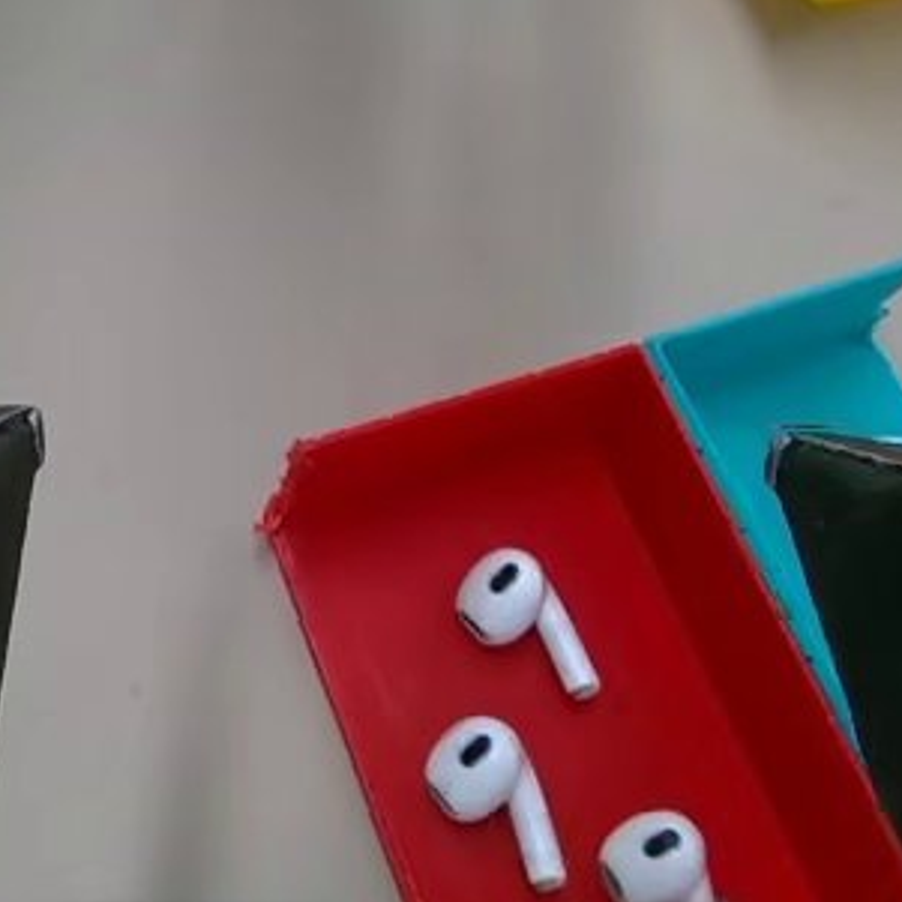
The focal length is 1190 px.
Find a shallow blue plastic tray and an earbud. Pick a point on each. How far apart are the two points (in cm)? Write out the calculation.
Shallow blue plastic tray: at (786, 364), depth ≈ 25.5 cm
Earbud: at (507, 597), depth ≈ 21.5 cm
Offset across the image ≈ 7.9 cm
Depth offset = 25.5 − 21.5 = 4.0 cm
Distance = √(offset across the image² + depth offset²) = √(7.9² + 4.0²) = 8.9 cm
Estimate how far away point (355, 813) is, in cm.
20.5
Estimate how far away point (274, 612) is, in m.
0.22
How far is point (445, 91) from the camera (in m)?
0.28
